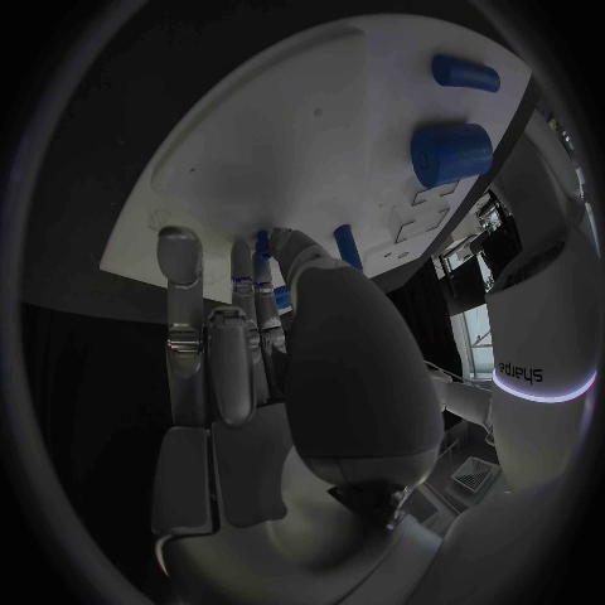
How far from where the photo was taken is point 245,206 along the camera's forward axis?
9.2cm

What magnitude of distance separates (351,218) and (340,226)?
0.034 ft

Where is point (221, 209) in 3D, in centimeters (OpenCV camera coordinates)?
(-4.5, -4.3, 8.7)

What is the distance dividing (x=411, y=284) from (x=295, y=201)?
4.807ft

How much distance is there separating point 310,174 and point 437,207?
0.506 feet

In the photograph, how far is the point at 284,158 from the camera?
73mm

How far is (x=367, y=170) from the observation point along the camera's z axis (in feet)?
0.300

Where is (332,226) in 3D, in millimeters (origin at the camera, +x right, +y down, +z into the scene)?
(29, -51, 136)

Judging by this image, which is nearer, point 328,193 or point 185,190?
point 185,190

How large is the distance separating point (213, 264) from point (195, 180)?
9.7 cm

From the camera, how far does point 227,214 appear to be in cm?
9.2

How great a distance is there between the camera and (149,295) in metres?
0.166

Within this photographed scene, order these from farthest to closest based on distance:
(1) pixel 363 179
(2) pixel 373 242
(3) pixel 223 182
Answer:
(2) pixel 373 242 > (1) pixel 363 179 > (3) pixel 223 182

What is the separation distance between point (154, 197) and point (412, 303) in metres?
1.543

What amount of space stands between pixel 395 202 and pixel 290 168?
0.413 ft

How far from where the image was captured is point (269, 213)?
0.339ft

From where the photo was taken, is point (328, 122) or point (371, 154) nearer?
point (328, 122)

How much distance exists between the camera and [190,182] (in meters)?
0.065

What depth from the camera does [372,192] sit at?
0.420 ft

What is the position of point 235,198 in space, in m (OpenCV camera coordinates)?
(-0.035, -0.046, 0.085)

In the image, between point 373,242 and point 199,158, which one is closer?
point 199,158

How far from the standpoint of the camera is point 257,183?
0.081 metres

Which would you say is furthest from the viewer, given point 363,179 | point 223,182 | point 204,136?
point 363,179
